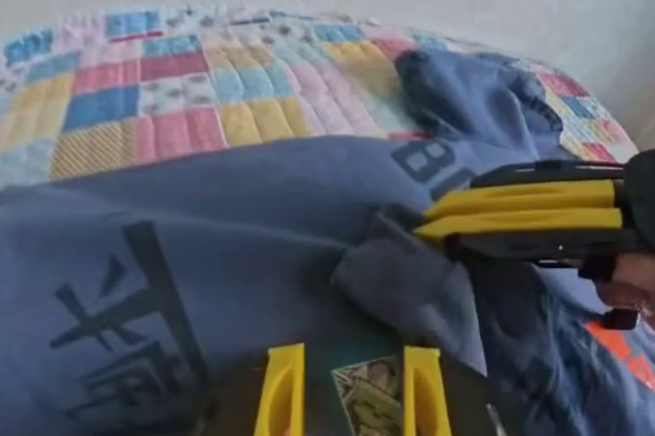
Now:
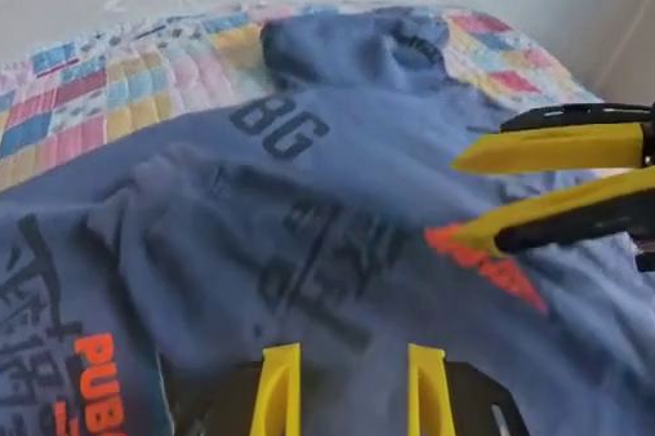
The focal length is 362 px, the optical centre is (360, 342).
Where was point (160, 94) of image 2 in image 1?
[286, 100]
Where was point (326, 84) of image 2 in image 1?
[479, 138]
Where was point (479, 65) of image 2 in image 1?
[573, 132]
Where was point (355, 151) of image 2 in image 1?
hidden
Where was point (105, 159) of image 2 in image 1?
[240, 168]
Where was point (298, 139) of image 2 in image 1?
hidden
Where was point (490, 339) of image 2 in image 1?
out of view
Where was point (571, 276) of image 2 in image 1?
out of view
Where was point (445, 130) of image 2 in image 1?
hidden
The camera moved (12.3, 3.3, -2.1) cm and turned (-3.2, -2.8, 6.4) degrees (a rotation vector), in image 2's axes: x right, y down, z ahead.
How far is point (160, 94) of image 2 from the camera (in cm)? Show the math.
Same point in image 1: (286, 100)
Lens distortion: too large to triangulate
Depth ≈ 27.6 cm
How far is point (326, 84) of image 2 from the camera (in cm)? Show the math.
Same point in image 1: (479, 138)
Lens distortion: too large to triangulate
Depth ≈ 27.9 cm
